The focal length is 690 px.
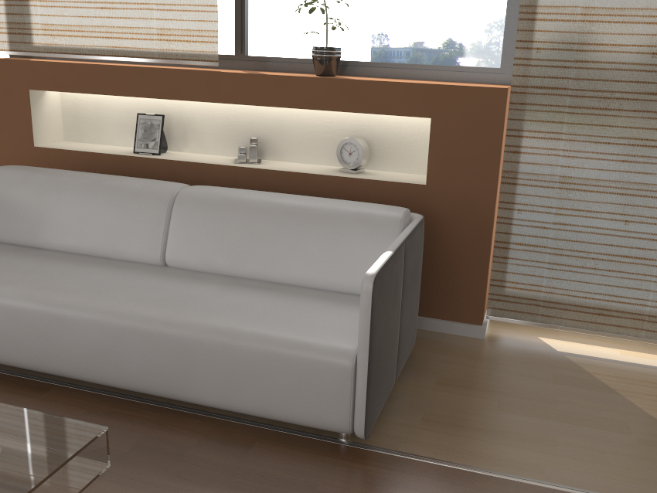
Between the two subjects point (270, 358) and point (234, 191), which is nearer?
point (270, 358)

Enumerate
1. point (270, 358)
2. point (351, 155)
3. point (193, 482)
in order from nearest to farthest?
1. point (193, 482)
2. point (270, 358)
3. point (351, 155)

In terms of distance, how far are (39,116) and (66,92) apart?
0.97ft

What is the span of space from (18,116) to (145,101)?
28.0 inches

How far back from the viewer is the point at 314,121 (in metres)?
3.61

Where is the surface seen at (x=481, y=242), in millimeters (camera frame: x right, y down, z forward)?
(725, -20, 3242)

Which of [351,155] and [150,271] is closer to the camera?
[150,271]

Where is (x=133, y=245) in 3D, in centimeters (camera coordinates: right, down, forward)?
(-88, -1, 311)

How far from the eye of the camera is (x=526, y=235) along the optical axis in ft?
10.6

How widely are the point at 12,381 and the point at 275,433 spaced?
3.72 ft

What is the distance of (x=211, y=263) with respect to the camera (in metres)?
3.00

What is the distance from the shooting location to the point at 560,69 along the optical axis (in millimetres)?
3008

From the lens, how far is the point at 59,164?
12.7 feet

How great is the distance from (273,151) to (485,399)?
5.76 ft

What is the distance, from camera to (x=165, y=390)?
254 cm

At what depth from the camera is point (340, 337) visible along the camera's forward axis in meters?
2.38

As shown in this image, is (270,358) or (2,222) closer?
(270,358)

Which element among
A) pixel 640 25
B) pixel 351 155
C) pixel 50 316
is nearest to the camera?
pixel 50 316

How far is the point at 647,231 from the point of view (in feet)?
10.1

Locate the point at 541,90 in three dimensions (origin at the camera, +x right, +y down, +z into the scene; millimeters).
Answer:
(955, -702, 3055)

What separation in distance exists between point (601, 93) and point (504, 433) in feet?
5.05

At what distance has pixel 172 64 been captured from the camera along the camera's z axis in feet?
12.6

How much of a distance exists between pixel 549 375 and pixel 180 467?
164cm
